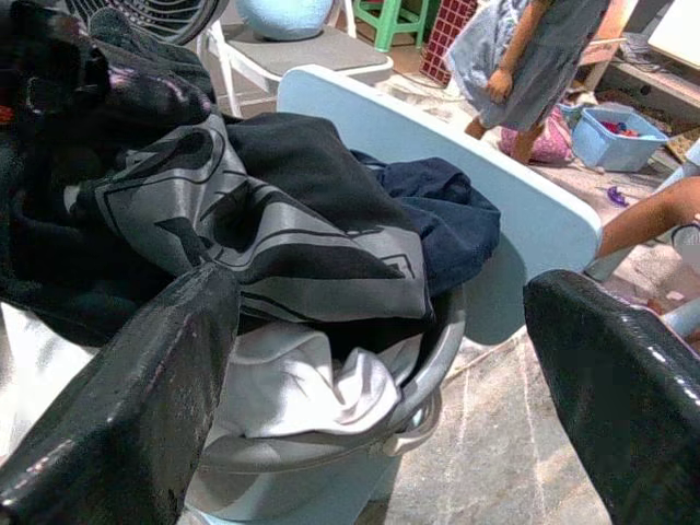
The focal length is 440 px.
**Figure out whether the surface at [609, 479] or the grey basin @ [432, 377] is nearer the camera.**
The surface at [609, 479]

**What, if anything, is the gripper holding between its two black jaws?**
Nothing

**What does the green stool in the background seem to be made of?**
It seems to be made of plastic.

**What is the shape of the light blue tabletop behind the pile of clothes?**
It is a flat rectangle with rounded corners.

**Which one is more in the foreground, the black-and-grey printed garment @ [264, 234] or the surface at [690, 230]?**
The black-and-grey printed garment @ [264, 234]

